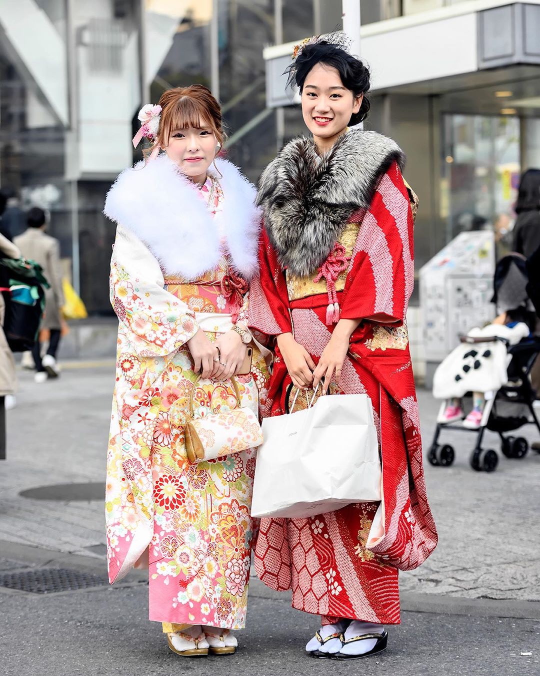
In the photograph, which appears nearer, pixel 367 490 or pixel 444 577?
pixel 367 490

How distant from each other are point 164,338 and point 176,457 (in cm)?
41

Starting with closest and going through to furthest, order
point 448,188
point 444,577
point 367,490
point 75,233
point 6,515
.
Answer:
point 367,490
point 444,577
point 6,515
point 448,188
point 75,233

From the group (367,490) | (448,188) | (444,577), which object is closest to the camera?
(367,490)

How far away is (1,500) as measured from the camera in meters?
6.61

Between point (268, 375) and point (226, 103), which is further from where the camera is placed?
point (226, 103)

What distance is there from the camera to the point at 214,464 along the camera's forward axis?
3773mm

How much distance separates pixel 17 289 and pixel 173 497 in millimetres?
2905

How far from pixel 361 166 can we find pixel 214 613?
1.56m

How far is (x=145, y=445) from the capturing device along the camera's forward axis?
3734 mm

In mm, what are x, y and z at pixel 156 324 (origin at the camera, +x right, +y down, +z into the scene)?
(-376, -45, 3672)

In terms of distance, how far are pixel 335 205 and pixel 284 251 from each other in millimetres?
238

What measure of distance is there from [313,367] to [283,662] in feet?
3.24

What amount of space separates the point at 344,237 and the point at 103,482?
148 inches

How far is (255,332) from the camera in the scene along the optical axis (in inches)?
151

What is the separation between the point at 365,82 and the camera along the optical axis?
12.3 ft

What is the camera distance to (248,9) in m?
17.2

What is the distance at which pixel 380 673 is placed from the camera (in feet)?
11.6

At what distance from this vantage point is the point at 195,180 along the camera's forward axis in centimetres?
389

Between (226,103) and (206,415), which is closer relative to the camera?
(206,415)

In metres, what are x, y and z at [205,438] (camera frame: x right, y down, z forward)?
(-0.21, 0.33, 3.65)

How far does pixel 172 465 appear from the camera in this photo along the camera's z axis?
3740mm

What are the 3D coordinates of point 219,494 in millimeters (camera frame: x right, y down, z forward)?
(-170, 530, 3770)
